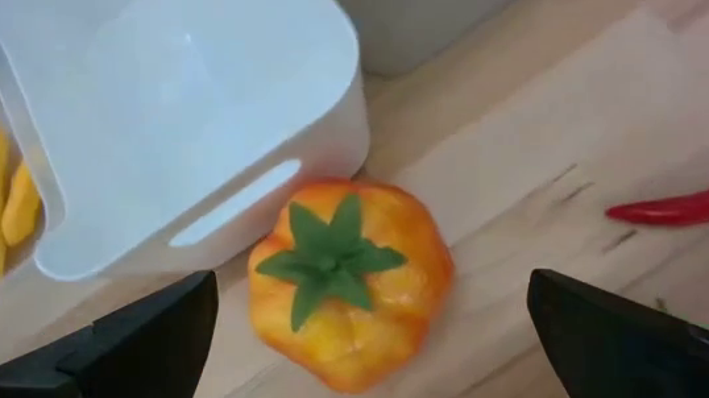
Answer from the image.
**Which lies at a shorter distance from the camera: the white basket at x=171, y=110 or the green stalk at x=351, y=281?**
The green stalk.

**Which lies at a shorter distance from the camera: the spot at pixel x=161, y=56 or the spot at pixel x=389, y=115?**
The spot at pixel x=389, y=115.

**Which lies at a shorter distance from the camera: the spot at pixel x=61, y=323 or the spot at pixel x=289, y=307?**
The spot at pixel x=289, y=307.

